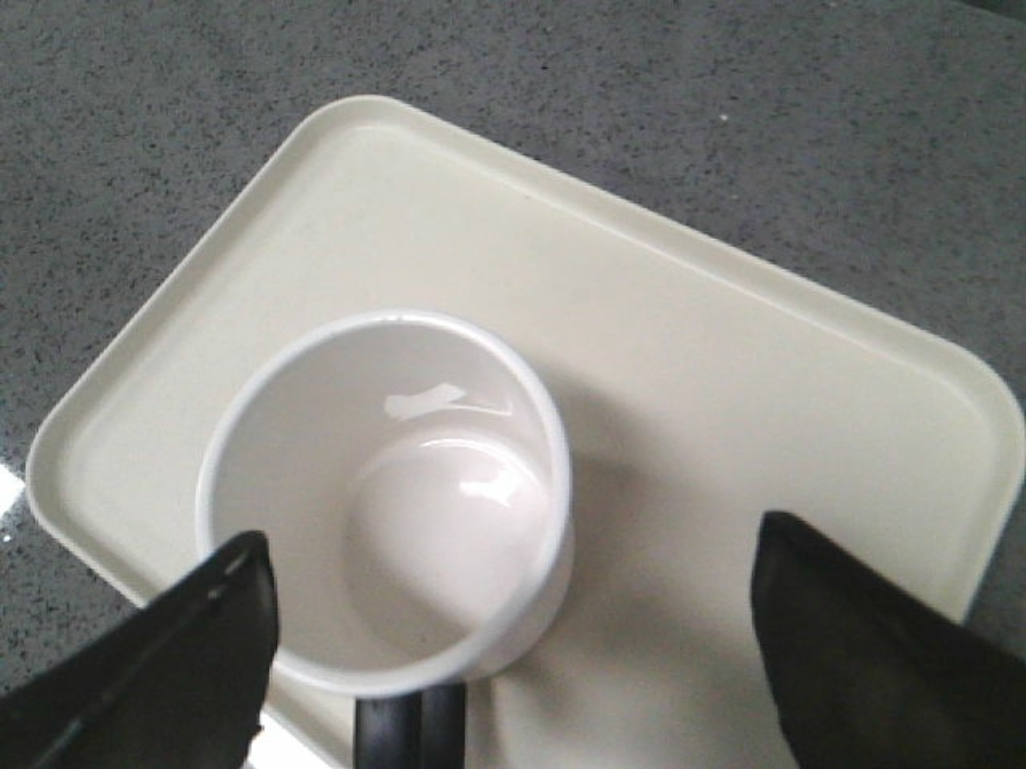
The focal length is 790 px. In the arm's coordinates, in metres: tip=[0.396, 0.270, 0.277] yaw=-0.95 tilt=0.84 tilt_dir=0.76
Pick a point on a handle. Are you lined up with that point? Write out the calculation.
Handle: pixel (412, 732)
Spot straight below the gripper: (601, 682)
Offset right in the image: about -0.046 m
Offset up in the image: about -0.015 m
Image right, in the arm's axes = (cos(yaw), sin(yaw)) = (cos(-0.95), sin(-0.95)) = (0.582, -0.813)
Image up, in the arm's axes = (-sin(yaw), cos(yaw)) = (0.813, 0.582)
Move = offset right * image right + offset up * image up = -0.046 * (0.582, -0.813) + (-0.015) * (0.813, 0.582) = (-0.039, 0.029) m
New position = tip + move = (0.396, 0.270) + (-0.039, 0.029) = (0.357, 0.299) m
Length of the move = sqrt((-0.039)^2 + 0.029^2) = 0.049 m
Lined up (within 0.02 m)? 0.049 >= 0.02, so no
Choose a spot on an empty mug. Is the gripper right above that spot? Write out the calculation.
Empty mug: pixel (387, 499)
Spot straight below the gripper: (601, 682)
Offset right in the image: about -0.071 m
Offset up in the image: about 0.062 m
Image right, in the arm's axes = (cos(yaw), sin(yaw)) = (cos(-0.95), sin(-0.95)) = (0.582, -0.813)
Image up, in the arm's axes = (-sin(yaw), cos(yaw)) = (0.813, 0.582)
Move = offset right * image right + offset up * image up = -0.071 * (0.582, -0.813) + 0.062 * (0.813, 0.582) = (0.009, 0.094) m
New position = tip + move = (0.396, 0.270) + (0.009, 0.094) = (0.405, 0.364) m
Length of the move = sqrt(0.009^2 + 0.094^2) = 0.094 m
Lined up (within 0.02 m)? 0.094 >= 0.02, so no
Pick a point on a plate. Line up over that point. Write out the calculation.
Plate: pixel (754, 386)
Spot straight below the gripper: (601, 682)
Offset right in the image: about 0.060 m
Offset up in the image: about 0.096 m
Image right, in the arm's axes = (cos(yaw), sin(yaw)) = (cos(-0.95), sin(-0.95)) = (0.582, -0.813)
Image up, in the arm's axes = (-sin(yaw), cos(yaw)) = (0.813, 0.582)
Move = offset right * image right + offset up * image up = 0.060 * (0.582, -0.813) + 0.096 * (0.813, 0.582) = (0.113, 0.007) m
New position = tip + move = (0.396, 0.270) + (0.113, 0.007) = (0.509, 0.277) m
Length of the move = sqrt(0.113^2 + 0.007^2) = 0.113 m
Lined up to begin with (within 0.02 m)? 0.113 >= 0.02, so no
